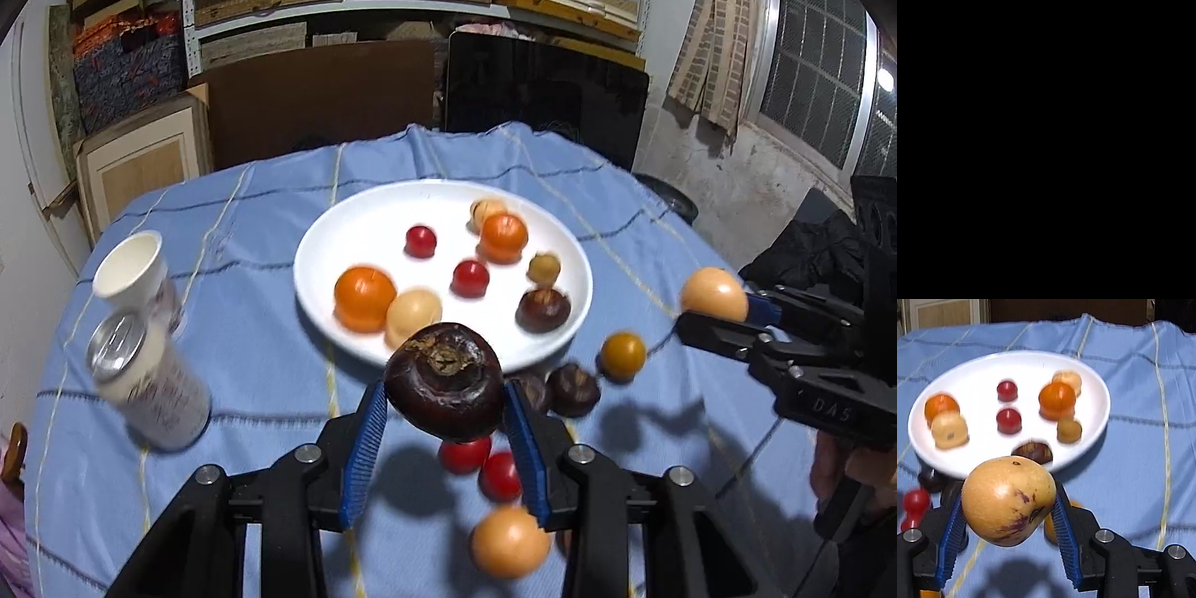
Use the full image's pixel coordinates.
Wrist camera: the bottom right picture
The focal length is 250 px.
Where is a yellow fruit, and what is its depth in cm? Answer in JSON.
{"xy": [1008, 500], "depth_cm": 9.1}
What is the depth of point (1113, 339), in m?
0.467
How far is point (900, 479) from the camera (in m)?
0.277
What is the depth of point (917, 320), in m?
1.429
